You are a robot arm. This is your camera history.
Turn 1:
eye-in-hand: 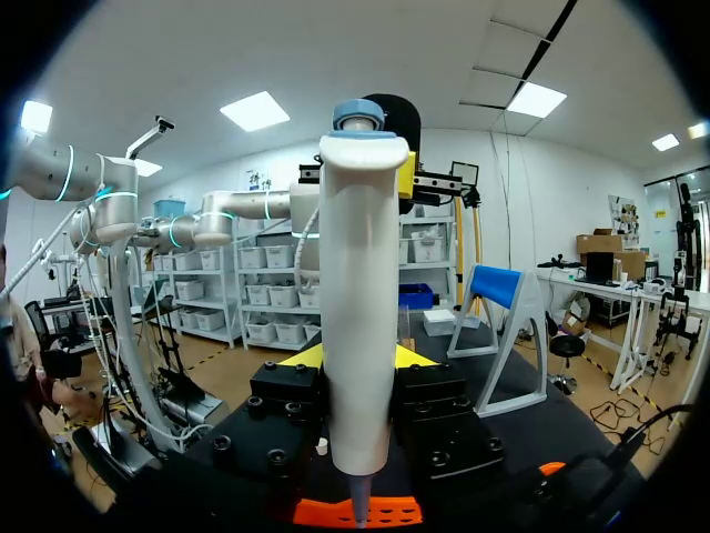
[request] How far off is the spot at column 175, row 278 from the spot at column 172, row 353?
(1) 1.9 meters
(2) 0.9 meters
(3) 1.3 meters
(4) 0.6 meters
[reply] 3
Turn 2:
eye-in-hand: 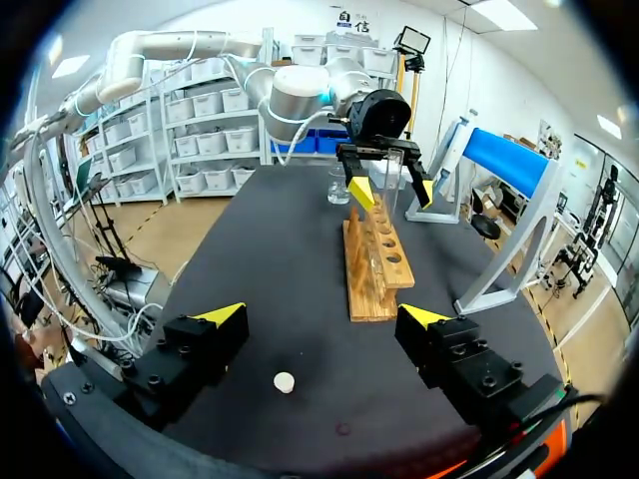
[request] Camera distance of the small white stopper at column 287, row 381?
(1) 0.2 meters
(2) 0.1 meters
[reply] 1
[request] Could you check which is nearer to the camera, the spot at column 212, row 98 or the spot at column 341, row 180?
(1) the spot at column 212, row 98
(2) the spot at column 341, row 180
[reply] 2
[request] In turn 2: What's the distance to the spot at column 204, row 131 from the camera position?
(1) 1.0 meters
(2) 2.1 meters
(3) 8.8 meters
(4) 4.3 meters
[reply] 2
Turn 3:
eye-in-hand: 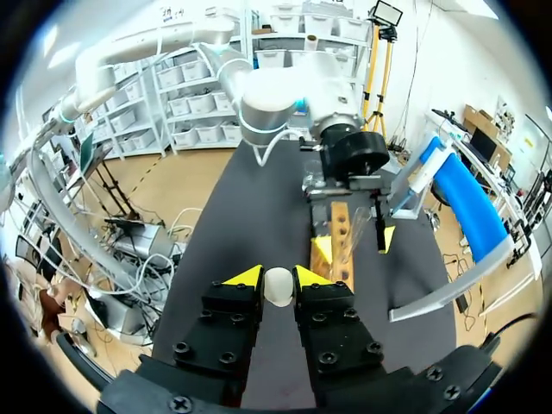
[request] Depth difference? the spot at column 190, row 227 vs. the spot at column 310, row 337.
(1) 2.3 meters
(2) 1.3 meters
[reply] 2
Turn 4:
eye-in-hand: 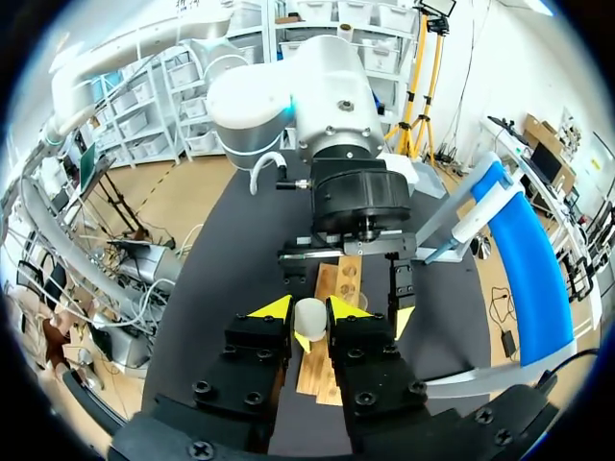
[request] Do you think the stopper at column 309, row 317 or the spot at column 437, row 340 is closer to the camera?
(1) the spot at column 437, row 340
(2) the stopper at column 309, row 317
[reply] 2
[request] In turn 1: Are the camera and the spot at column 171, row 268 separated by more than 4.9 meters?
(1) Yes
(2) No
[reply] 2
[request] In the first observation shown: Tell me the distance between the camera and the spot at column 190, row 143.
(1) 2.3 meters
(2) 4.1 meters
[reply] 1
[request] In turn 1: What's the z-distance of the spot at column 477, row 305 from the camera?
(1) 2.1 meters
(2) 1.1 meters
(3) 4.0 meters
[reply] 1
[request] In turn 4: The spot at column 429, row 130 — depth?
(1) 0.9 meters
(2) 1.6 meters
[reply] 2
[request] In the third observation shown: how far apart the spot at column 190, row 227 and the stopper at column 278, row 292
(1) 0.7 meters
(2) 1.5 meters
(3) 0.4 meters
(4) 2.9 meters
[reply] 2
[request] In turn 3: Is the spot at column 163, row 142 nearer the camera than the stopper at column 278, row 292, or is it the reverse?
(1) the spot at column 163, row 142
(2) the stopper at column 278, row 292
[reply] 2
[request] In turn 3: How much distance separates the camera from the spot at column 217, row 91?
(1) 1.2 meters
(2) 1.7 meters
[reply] 2
